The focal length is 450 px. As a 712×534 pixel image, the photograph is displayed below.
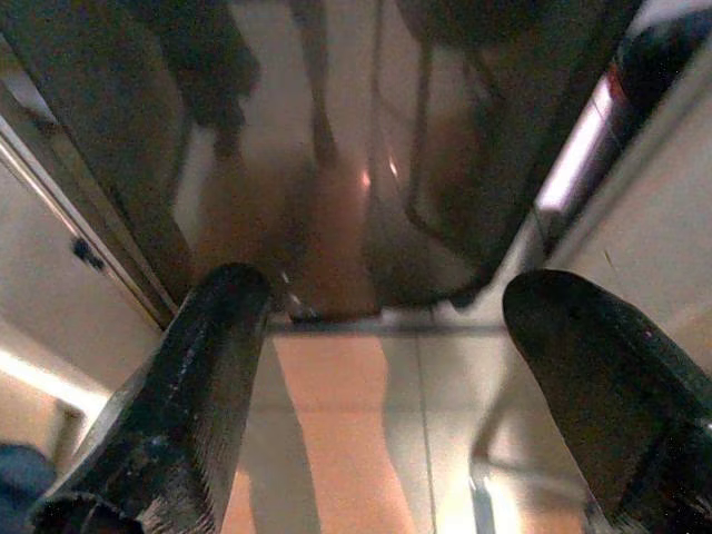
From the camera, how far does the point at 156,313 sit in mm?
719

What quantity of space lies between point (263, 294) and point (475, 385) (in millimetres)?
757

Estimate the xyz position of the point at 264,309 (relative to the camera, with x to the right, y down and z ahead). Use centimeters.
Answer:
(-1.9, 1.0, 9.6)

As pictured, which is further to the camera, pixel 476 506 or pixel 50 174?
pixel 476 506

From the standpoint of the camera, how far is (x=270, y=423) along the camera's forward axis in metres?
0.768

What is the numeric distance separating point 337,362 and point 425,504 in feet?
0.887

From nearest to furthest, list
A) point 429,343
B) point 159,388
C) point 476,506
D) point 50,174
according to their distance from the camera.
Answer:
1. point 159,388
2. point 50,174
3. point 476,506
4. point 429,343

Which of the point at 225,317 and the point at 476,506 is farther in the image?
the point at 476,506

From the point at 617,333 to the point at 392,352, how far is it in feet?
2.519

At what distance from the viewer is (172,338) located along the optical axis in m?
0.069

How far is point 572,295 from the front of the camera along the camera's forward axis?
0.082 metres

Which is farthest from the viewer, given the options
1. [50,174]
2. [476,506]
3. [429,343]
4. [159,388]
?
[429,343]

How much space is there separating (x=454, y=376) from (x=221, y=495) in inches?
30.30

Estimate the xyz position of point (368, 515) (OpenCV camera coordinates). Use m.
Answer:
(0.023, 0.396, 0.695)

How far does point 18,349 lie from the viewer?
45.6cm

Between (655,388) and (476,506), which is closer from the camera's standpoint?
(655,388)

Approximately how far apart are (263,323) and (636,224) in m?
0.473

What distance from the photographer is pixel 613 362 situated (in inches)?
2.72

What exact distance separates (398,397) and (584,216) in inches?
16.90

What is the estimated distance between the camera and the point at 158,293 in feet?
2.283

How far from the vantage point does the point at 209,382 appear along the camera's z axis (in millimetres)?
65

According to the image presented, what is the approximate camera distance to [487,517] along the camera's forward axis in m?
0.696

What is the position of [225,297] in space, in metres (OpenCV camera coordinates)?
(-0.023, 0.006, 0.081)
